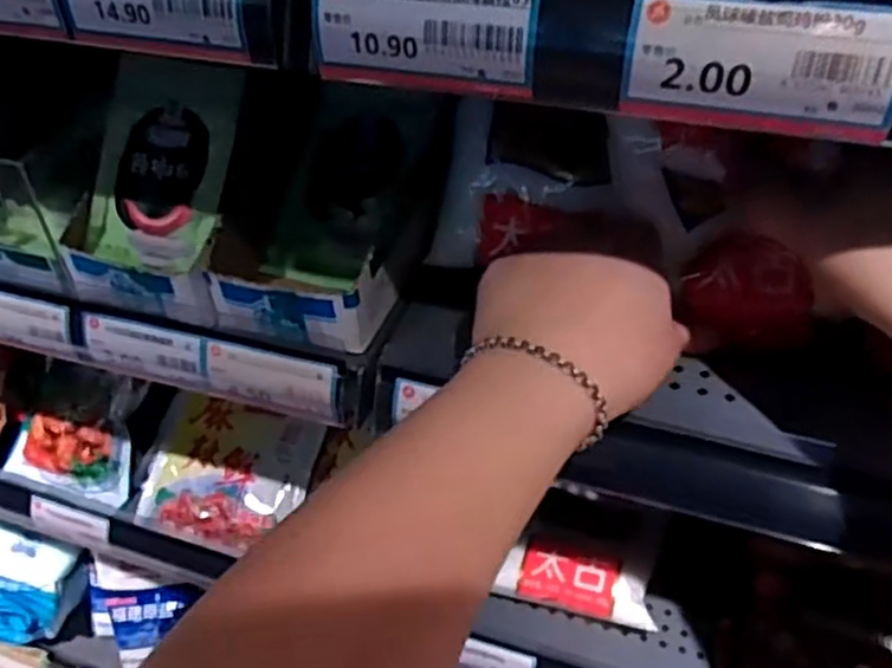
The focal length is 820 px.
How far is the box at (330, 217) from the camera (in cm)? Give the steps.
Endpoints: (356, 85), (301, 342)
Physical size ~ 14.4 cm
Size in pixels = sqrt((356 - 301)**2 + (342 - 85)**2) = 263 px
Distance = focal length * physical size / size in pixels = 820 * 14.4 / 263 = 44.9 cm
